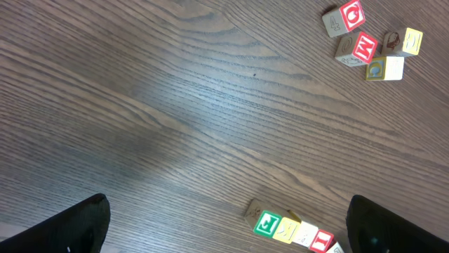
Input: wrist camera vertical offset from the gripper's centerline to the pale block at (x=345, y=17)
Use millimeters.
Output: Up by 71 mm.
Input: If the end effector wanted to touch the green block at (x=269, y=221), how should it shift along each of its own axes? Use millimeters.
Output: Right by 52 mm, down by 149 mm, forward by 124 mm.
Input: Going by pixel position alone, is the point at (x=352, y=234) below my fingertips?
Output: Yes.
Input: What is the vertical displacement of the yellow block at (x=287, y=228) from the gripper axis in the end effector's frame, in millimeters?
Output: Down by 164 mm.
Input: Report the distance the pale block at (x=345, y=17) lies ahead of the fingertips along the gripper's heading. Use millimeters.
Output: 222 mm.
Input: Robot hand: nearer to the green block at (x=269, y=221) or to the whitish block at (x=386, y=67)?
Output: The green block.
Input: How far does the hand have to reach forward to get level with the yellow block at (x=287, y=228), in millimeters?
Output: 127 mm.
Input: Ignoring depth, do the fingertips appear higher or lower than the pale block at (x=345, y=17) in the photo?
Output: Lower.
